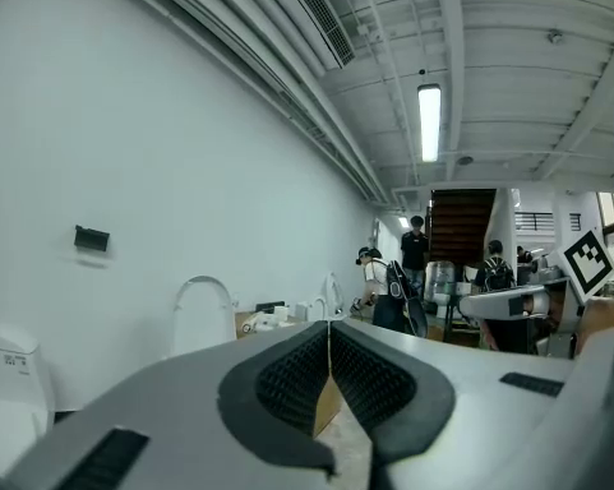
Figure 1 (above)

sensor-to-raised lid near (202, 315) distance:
0.97 meters
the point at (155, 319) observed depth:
0.95 meters
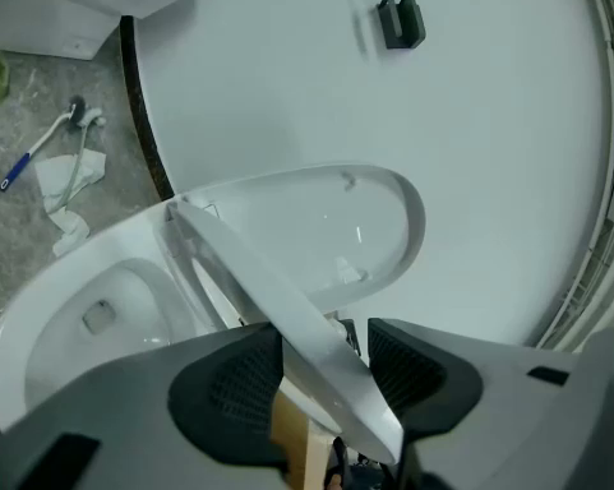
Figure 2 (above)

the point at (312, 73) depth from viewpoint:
0.47 meters
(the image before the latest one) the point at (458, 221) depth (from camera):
3.27 meters
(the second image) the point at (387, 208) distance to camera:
0.44 meters
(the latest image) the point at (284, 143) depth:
0.59 meters
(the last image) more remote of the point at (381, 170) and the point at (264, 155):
The point at (264, 155)
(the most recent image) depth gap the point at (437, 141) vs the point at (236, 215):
0.09 meters
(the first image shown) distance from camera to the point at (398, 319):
1.78 meters
